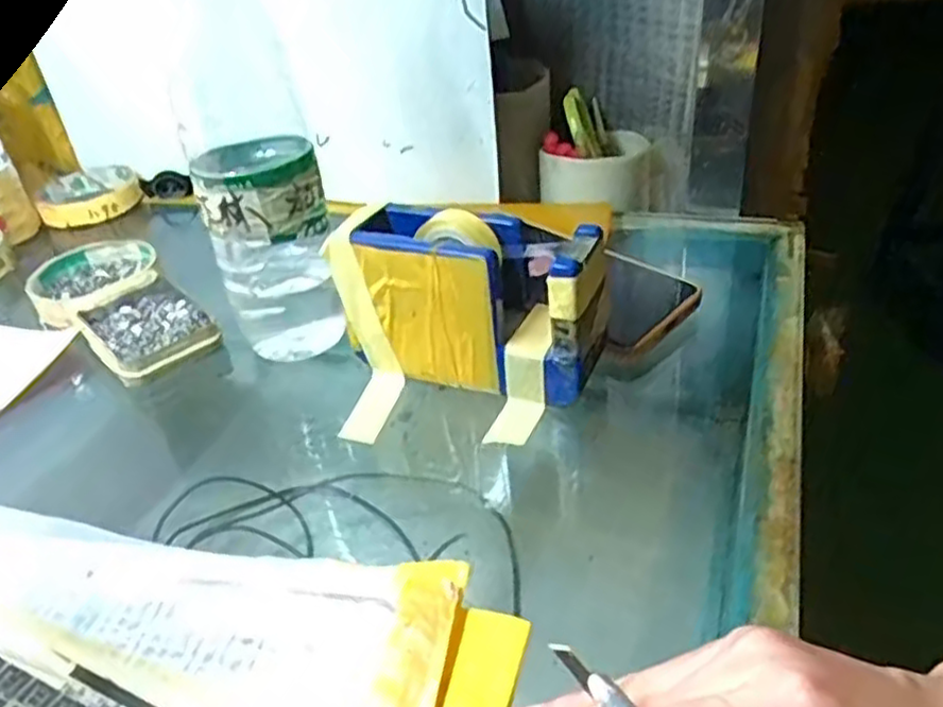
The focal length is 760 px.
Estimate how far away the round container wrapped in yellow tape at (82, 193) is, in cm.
67.2
